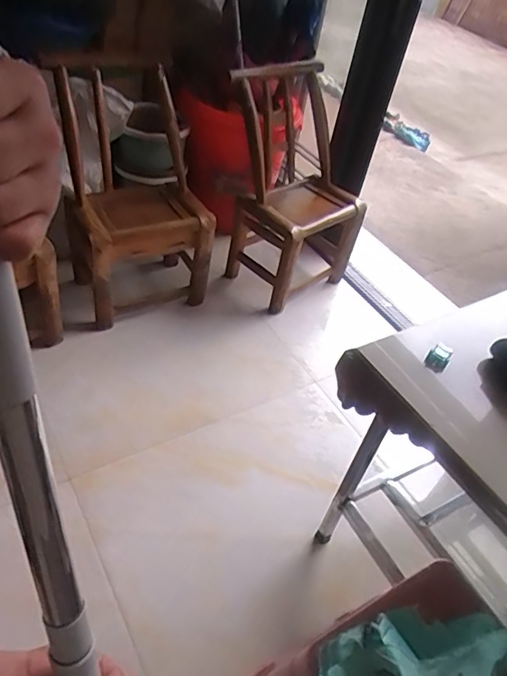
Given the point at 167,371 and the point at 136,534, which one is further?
the point at 167,371

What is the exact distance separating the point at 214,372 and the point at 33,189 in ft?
4.42

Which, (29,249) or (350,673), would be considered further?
(350,673)

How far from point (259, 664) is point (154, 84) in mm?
1587

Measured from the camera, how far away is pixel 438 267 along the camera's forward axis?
82.07 inches

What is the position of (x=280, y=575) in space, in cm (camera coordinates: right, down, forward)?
(6.2, 54.4, 117.2)

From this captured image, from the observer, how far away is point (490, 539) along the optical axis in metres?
1.43

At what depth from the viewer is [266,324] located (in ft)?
5.52

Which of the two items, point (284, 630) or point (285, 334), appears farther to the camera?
point (285, 334)

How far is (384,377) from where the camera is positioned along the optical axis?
0.77 metres

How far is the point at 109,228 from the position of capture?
4.697ft

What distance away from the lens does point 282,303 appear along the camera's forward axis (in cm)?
170.1

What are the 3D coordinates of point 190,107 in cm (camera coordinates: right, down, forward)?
(-21.5, -79.0, 175.0)

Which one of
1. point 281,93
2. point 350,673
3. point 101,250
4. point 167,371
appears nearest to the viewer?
point 350,673

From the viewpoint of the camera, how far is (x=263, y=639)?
1.09 m

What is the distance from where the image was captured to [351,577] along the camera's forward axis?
1153mm

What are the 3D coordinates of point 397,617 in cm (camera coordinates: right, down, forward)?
(18.3, 35.5, 64.8)

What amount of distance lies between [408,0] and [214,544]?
1576mm

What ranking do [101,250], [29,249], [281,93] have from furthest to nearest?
[281,93]
[101,250]
[29,249]

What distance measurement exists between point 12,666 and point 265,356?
1.29 metres

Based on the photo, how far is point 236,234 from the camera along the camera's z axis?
1.76 meters

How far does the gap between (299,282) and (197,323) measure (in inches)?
17.78

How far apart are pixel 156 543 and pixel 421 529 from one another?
0.60 metres
